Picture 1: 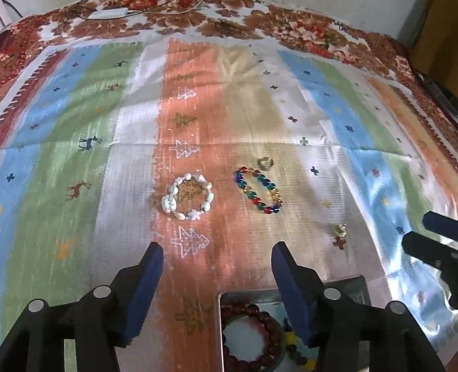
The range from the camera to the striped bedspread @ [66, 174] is 260 mm.
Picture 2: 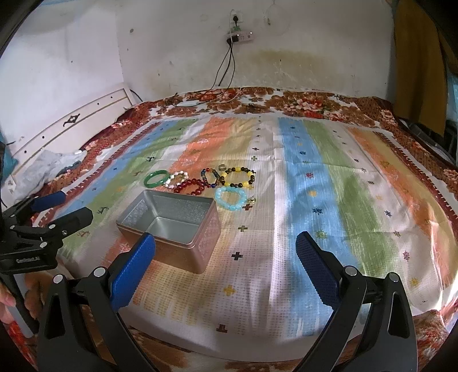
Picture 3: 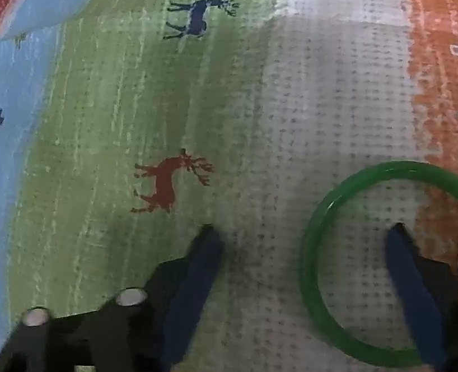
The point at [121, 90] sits 151 mm from the camera.
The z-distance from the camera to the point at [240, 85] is 137 mm.
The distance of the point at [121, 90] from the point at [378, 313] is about 141 mm.
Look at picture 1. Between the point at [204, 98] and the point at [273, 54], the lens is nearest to the point at [204, 98].
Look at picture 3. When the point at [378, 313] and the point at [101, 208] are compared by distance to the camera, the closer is the point at [378, 313].
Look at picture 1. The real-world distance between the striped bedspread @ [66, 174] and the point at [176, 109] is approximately 202 mm.
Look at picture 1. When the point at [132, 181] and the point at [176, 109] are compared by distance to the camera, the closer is the point at [132, 181].
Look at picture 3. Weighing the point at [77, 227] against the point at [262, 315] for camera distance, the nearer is the point at [262, 315].
